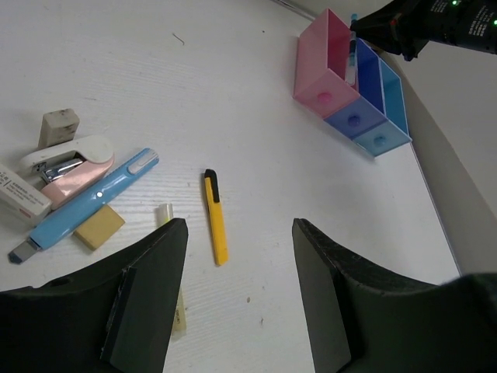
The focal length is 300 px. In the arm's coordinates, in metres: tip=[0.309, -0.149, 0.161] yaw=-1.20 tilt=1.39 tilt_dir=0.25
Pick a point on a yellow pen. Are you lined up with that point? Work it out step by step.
Yellow pen: pixel (214, 219)
Spot straight below the gripper: (140, 275)
Offset right in the picture ≈ 0.065 m
Offset up in the picture ≈ 0.064 m
Picture right, in the arm's axes = (cos(yaw), sin(yaw)) = (cos(-1.20), sin(-1.20)) = (0.362, -0.932)
Picture up, in the arm's axes = (-sin(yaw), cos(yaw)) = (0.932, 0.362)
Move = offset right × picture right + offset up × picture up = 0.065 × (0.362, -0.932) + 0.064 × (0.932, 0.362) = (0.083, -0.037) m
Goal = tip + move = (0.309, -0.149) + (0.083, -0.037) = (0.392, -0.186) m
Distance to move = √(0.083² + (-0.037)²) = 0.091 m
Lined up (within 0.02 m)? 0.091 ≥ 0.02, so no
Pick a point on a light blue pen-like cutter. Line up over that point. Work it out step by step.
Light blue pen-like cutter: pixel (85, 205)
Spot straight below the gripper: (140, 275)
Offset right in the picture ≈ -0.056 m
Offset up in the picture ≈ 0.046 m
Picture right, in the arm's axes = (cos(yaw), sin(yaw)) = (cos(-1.20), sin(-1.20)) = (0.362, -0.932)
Picture up, in the arm's axes = (-sin(yaw), cos(yaw)) = (0.932, 0.362)
Move = offset right × picture right + offset up × picture up = -0.056 × (0.362, -0.932) + 0.046 × (0.932, 0.362) = (0.023, 0.069) m
Goal = tip + move = (0.309, -0.149) + (0.023, 0.069) = (0.332, -0.080) m
Distance to move = √(0.023² + 0.069²) = 0.073 m
Lined up before moving (within 0.02 m)? 0.073 ≥ 0.02, so no
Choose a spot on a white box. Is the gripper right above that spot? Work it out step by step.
White box: pixel (19, 196)
Spot straight below the gripper: (140, 275)
Offset right in the picture ≈ -0.098 m
Offset up in the picture ≈ 0.036 m
Picture right, in the arm's axes = (cos(yaw), sin(yaw)) = (cos(-1.20), sin(-1.20)) = (0.362, -0.932)
Picture up, in the arm's axes = (-sin(yaw), cos(yaw)) = (0.932, 0.362)
Move = offset right × picture right + offset up × picture up = -0.098 × (0.362, -0.932) + 0.036 × (0.932, 0.362) = (-0.002, 0.104) m
Goal = tip + move = (0.309, -0.149) + (-0.002, 0.104) = (0.307, -0.045) m
Distance to move = √((-0.002)² + 0.104²) = 0.104 m
Lined up (within 0.02 m)? 0.104 ≥ 0.02, so no
